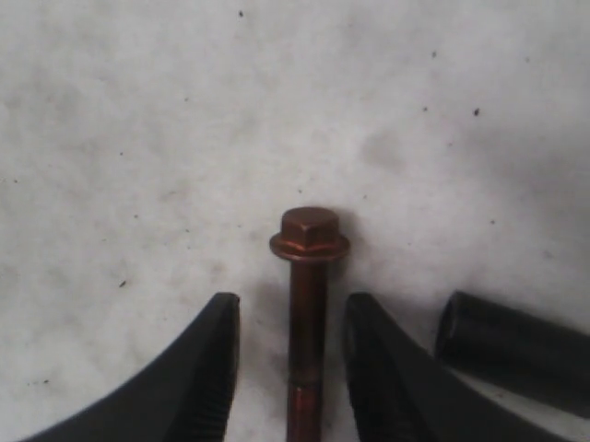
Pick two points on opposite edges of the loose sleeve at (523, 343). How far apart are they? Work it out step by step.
True size: about 1.8 cm
Edges: (507, 390), (533, 316)
Size in pixels = sqrt((533 - 507)^2 + (390 - 316)^2) = 78 px
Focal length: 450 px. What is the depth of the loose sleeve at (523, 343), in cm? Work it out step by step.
Depth = focal length * true size / size in pixels = 450 * 1.8 / 78 = 10.4 cm
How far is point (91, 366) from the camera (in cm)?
15.3
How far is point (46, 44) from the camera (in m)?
0.136
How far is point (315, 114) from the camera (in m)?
0.116
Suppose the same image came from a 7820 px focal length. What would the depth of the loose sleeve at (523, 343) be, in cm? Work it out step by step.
Depth = focal length * true size / size in pixels = 7820 * 1.8 / 78 = 180.5 cm
